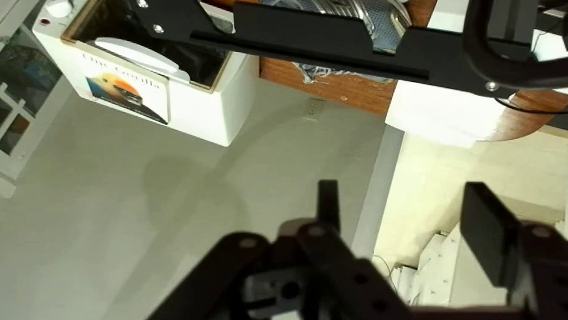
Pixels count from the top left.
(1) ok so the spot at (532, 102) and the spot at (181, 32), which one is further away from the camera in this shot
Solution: The spot at (532, 102).
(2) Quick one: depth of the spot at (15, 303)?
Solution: Approximately 1924 millimeters.
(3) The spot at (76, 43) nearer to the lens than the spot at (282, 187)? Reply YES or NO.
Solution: YES.
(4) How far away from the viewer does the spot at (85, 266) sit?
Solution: Approximately 1966 millimeters.
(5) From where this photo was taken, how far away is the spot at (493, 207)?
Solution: Approximately 136 millimeters.
